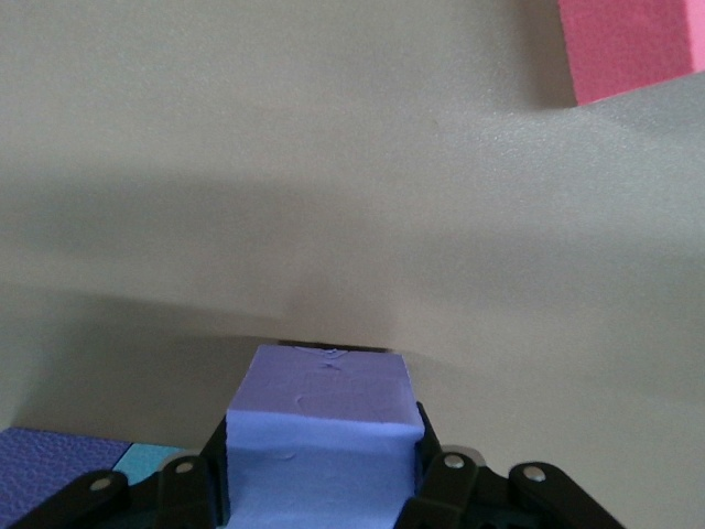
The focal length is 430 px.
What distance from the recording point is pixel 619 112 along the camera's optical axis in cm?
16.5

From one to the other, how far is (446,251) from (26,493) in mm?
195

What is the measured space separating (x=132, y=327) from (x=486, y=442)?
0.171 meters

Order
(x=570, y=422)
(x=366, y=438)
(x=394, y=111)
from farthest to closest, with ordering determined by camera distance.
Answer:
(x=570, y=422) > (x=394, y=111) > (x=366, y=438)

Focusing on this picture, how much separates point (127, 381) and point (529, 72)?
8.58 inches

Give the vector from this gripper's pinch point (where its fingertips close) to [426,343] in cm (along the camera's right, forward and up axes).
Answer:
(4.2, 2.4, 2.6)

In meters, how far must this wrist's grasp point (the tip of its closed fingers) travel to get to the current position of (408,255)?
0.074

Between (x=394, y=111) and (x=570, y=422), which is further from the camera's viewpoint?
(x=570, y=422)

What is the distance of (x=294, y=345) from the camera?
190 millimetres

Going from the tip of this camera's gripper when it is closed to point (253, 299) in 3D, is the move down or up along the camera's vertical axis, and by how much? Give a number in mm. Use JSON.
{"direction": "up", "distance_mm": 45}

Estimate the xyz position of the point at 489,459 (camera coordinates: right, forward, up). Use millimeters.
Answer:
(64, 202, -92)

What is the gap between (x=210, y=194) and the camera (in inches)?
6.92

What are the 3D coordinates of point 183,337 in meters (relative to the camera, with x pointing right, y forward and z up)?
(-0.077, 0.191, -0.032)

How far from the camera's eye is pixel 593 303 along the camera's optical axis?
18.3 centimetres

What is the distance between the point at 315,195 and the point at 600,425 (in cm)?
16.8

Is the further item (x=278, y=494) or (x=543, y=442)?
(x=543, y=442)

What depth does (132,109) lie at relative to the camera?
16.9 centimetres

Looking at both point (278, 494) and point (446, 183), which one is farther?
point (446, 183)

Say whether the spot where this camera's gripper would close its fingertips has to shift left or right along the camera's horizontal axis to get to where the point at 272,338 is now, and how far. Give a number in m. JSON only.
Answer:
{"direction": "left", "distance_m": 0.026}

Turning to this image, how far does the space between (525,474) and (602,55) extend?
13.3cm

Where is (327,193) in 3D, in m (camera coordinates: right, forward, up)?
(-0.011, 0.175, 0.030)

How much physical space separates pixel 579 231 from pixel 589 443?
102 mm

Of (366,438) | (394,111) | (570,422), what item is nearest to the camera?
(366,438)

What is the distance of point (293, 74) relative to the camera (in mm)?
164

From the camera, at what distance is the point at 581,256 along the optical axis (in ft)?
0.585

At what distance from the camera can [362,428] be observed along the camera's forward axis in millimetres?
119

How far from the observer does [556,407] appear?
0.638 feet
